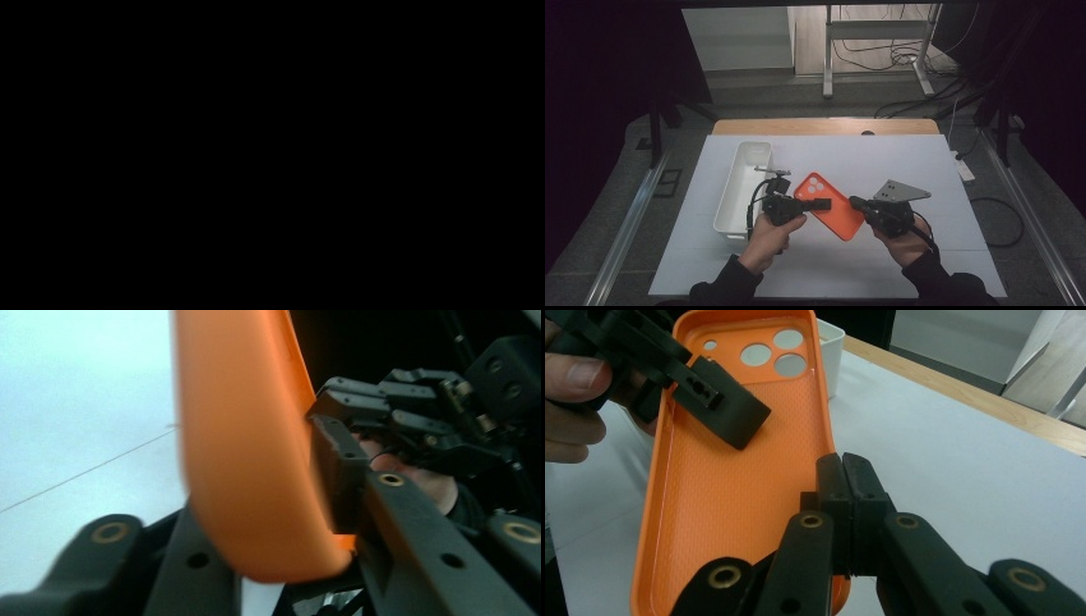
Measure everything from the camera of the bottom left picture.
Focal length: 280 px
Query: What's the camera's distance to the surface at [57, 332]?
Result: 216 mm.
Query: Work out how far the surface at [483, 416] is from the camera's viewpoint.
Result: 172 mm.
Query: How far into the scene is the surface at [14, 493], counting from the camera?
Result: 156 mm.
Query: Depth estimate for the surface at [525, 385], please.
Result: 154 mm.
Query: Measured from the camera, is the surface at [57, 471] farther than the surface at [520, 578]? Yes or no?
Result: Yes.
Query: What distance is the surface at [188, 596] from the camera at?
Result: 46 mm.
